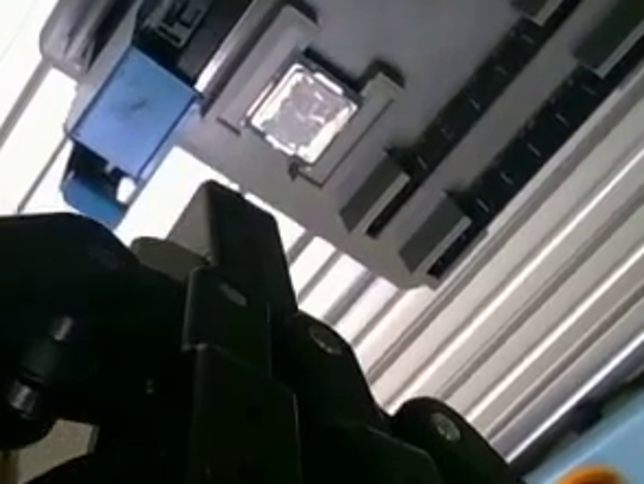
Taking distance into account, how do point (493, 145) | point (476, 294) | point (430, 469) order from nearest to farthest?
point (430, 469) → point (493, 145) → point (476, 294)

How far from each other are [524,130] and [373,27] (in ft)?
0.262

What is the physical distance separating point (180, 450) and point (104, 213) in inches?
5.08

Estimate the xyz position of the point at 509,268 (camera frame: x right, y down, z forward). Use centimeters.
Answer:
(8.7, 1.3, 42.8)

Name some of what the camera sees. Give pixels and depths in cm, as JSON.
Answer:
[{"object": "blue strip", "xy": [141, 104], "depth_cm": 19.7}, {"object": "small square silver chip", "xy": [307, 112], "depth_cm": 35.1}]

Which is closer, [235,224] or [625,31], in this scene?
[235,224]

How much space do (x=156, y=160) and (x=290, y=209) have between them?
0.591 ft

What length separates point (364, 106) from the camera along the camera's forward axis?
0.359 metres

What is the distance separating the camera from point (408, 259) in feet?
1.274

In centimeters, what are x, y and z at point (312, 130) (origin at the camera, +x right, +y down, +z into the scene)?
(-0.5, -4.5, 35.5)

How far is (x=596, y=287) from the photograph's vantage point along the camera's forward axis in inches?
17.47

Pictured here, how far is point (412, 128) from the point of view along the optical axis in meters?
0.375

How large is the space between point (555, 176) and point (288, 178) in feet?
0.407

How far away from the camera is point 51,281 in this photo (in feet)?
0.337

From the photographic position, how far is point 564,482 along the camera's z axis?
456 millimetres

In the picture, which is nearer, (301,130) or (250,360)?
(250,360)

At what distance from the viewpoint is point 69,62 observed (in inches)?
13.22

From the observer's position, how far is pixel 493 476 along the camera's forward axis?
0.113m
